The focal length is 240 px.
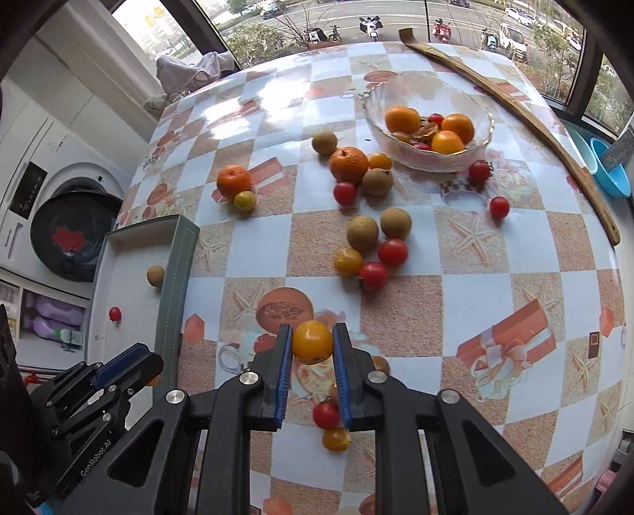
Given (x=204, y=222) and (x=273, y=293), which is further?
(x=204, y=222)

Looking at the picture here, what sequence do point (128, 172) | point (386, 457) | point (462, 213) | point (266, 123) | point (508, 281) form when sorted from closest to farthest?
point (386, 457) < point (508, 281) < point (462, 213) < point (266, 123) < point (128, 172)

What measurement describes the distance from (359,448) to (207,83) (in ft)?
3.254

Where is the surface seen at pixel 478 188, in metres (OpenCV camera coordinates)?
(0.158, -0.078, 0.181)

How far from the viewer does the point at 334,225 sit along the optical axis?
21.3 cm

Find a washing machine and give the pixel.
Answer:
(67, 234)

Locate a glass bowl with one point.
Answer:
(430, 157)

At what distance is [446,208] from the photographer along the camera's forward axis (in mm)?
186

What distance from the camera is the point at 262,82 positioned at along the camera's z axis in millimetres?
333

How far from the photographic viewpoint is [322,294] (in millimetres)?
199

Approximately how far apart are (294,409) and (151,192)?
38.8 centimetres

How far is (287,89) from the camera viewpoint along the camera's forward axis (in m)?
0.305

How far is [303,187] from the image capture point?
236 mm

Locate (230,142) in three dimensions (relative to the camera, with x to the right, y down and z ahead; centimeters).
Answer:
(-11.5, -18.3, 30.0)

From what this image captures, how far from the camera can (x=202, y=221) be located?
26.8 cm

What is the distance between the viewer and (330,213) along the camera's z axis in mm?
218

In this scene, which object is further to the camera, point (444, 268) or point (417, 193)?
point (417, 193)

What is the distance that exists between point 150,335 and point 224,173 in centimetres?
20.7

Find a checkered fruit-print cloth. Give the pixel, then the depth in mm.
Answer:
(495, 246), 163 mm

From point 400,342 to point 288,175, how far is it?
0.648 ft
